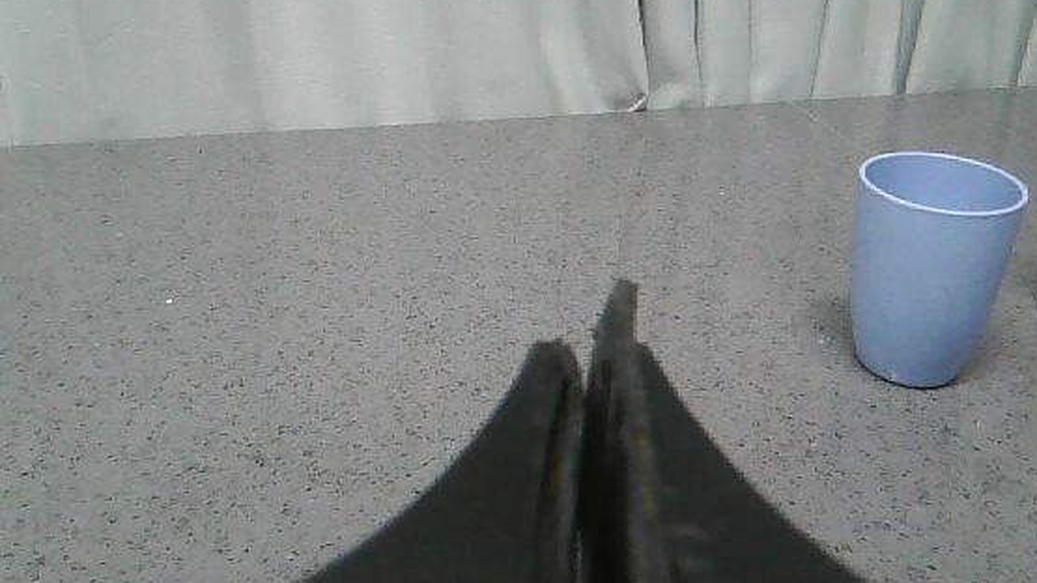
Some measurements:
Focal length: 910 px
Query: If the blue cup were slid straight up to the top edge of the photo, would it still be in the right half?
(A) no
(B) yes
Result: B
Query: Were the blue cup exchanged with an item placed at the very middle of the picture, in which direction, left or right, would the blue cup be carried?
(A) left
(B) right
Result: A
